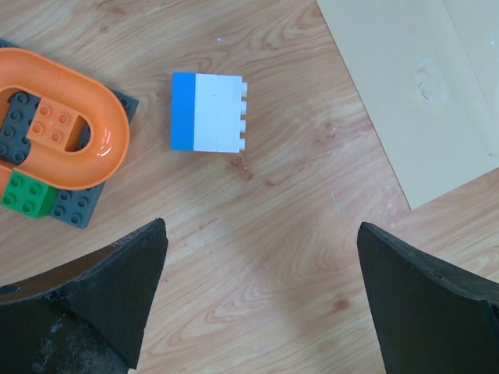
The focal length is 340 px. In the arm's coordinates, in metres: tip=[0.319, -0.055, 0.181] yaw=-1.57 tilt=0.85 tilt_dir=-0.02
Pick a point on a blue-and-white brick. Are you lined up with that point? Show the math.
Blue-and-white brick: at (209, 107)
Going straight down, the gripper lands at: (256, 200)
Error right in the image ~ -0.041 m
Error up in the image ~ 0.080 m
Image right, in the arm's axes = (cos(yaw), sin(yaw)) = (cos(-1.57), sin(-1.57)) = (0.001, -1.000)
Image up, in the arm's axes = (-sin(yaw), cos(yaw)) = (1.000, 0.001)
Move = error right * image right + error up * image up = -0.041 * (0.001, -1.000) + 0.080 * (1.000, 0.001) = (0.080, 0.041) m
Target = tip + move = (0.319, -0.055) + (0.080, 0.041) = (0.399, -0.014) m
Distance to move = sqrt(0.080**2 + 0.041**2) = 0.090 m
Lined up (within 0.02 m)? 0.090 >= 0.02, so no
